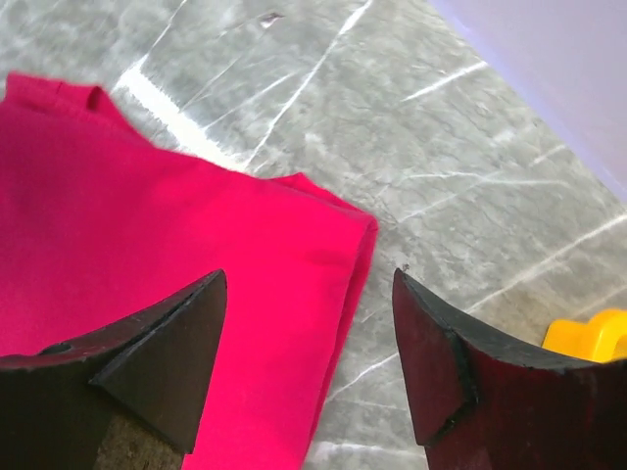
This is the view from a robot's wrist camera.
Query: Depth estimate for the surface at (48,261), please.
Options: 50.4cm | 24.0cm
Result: 24.0cm
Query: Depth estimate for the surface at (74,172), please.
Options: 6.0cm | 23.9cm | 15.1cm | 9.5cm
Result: 23.9cm
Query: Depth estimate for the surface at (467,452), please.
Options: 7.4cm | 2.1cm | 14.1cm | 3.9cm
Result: 7.4cm
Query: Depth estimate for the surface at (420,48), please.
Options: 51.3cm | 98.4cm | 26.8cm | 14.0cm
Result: 26.8cm
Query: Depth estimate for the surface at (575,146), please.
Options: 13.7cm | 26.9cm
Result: 26.9cm
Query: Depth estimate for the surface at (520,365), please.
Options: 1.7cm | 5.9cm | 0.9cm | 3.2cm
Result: 5.9cm
